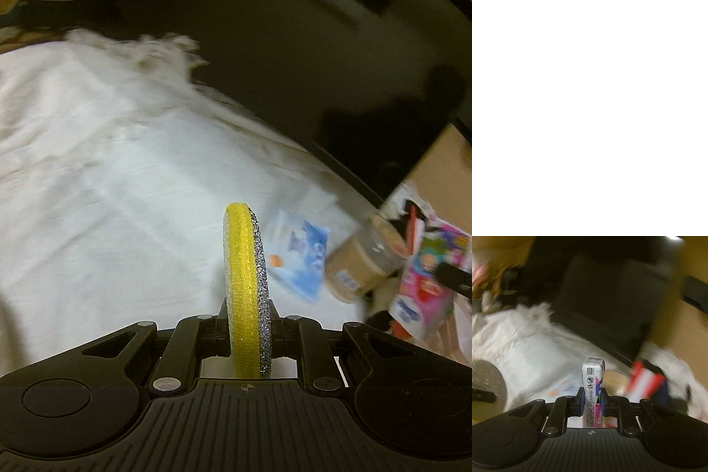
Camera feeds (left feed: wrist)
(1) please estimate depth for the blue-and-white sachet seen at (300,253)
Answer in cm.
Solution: 33.1 cm
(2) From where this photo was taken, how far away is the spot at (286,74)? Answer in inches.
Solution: 13.1 in
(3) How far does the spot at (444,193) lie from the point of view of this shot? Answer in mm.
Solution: 424 mm
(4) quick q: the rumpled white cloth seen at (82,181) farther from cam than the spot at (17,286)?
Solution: yes
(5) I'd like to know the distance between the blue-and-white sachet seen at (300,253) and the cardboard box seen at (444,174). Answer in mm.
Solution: 369 mm
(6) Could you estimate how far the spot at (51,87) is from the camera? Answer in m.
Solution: 0.244 m
